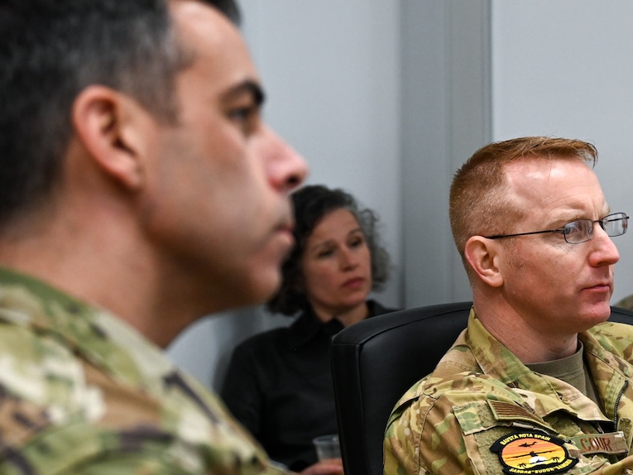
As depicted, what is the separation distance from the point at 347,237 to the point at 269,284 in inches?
110

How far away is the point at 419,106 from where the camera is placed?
4171mm

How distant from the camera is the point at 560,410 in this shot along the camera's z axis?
6.47ft

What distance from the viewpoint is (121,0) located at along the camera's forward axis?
1.02 meters

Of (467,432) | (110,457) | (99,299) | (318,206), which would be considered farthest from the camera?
(318,206)

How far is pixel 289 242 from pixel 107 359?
22 cm

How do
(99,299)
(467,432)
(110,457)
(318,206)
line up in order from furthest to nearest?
1. (318,206)
2. (467,432)
3. (99,299)
4. (110,457)

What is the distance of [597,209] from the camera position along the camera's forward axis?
2234 mm

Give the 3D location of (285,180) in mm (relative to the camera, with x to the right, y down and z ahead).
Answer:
(-22, -41, 1070)

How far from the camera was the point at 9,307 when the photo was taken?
95cm

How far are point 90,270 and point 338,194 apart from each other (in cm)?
297

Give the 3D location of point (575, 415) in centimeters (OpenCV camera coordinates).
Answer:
(37, 25, 199)

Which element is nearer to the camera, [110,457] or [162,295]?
[110,457]

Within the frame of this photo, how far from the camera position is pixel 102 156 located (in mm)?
972

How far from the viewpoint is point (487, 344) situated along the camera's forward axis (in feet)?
6.93

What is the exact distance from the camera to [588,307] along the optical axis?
2131 mm

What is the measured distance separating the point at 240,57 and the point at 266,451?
9.48 feet

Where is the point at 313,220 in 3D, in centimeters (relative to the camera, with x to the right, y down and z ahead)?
(-1, -4, 388)

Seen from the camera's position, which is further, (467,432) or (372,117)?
(372,117)

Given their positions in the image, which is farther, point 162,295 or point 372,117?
point 372,117

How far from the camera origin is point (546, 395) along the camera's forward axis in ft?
6.57

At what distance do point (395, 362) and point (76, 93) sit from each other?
126cm

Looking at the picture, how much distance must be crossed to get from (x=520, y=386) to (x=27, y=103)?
1212 millimetres
